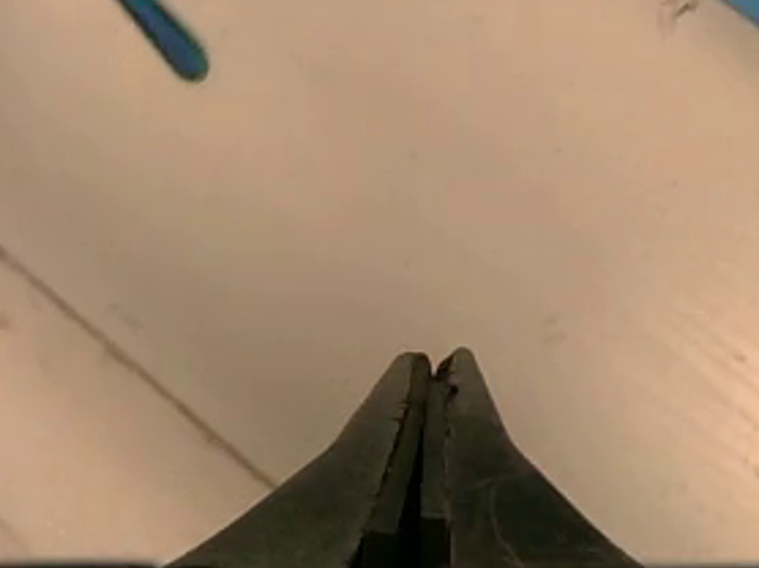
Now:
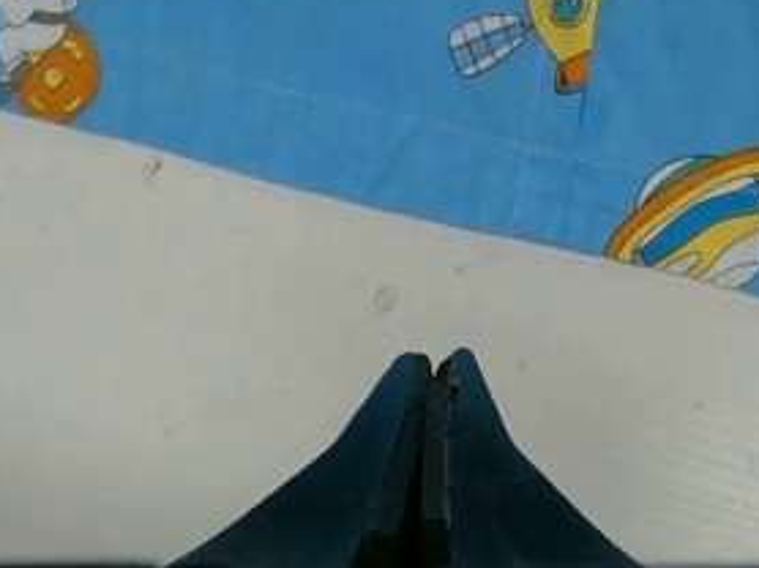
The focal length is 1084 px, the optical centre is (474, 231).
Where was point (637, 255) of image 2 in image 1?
out of view
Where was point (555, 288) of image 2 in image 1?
out of view
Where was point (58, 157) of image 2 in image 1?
out of view
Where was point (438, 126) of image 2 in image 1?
out of view
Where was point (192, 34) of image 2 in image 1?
out of view
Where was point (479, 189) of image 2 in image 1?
out of view
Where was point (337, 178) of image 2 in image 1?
out of view
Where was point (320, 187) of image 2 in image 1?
out of view
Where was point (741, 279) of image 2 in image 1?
out of view
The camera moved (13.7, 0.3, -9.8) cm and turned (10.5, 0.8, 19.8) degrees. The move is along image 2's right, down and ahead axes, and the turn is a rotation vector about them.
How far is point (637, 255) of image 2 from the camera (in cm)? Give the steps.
Same point in image 1: out of view, so can't triangulate
Depth ≈ 30.3 cm
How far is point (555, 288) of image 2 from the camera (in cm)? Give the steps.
Same point in image 1: out of view, so can't triangulate
Depth ≈ 31.4 cm
